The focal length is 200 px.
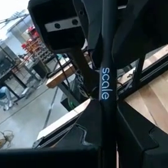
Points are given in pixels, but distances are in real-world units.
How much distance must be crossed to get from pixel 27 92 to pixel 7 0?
2505mm

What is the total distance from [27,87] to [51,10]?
19.313ft

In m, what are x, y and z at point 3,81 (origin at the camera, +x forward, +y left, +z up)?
(5.642, 2.219, 0.074)

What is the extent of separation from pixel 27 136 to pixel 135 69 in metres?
3.50

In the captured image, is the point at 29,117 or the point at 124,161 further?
the point at 29,117

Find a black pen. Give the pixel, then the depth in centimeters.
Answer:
(106, 69), 10.5 centimeters

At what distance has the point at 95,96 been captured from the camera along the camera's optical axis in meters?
0.74

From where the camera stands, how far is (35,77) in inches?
233.53

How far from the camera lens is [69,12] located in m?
0.19

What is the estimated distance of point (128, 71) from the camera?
2.963 feet

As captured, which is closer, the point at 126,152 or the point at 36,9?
the point at 126,152

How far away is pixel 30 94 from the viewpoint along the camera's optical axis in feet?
18.98

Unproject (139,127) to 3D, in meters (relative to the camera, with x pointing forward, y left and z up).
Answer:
(0.072, -0.020, -0.016)

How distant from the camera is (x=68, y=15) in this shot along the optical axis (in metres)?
0.19

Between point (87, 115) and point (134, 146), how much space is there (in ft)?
0.08

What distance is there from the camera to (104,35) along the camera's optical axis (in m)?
0.12

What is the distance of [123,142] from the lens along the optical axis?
79 mm

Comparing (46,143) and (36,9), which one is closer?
(36,9)
